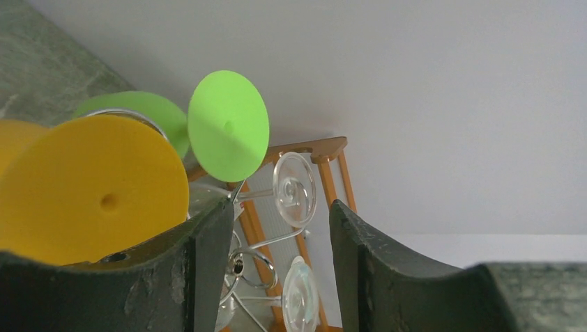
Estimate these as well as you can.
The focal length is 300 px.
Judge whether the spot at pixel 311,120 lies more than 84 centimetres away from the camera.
nope
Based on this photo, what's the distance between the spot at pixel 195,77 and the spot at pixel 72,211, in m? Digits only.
0.415
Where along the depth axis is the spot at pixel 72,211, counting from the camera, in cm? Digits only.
11.4
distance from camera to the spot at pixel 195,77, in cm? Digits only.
48.9
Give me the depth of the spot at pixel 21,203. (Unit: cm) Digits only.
10.4
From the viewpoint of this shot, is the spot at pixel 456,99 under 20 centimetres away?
nope
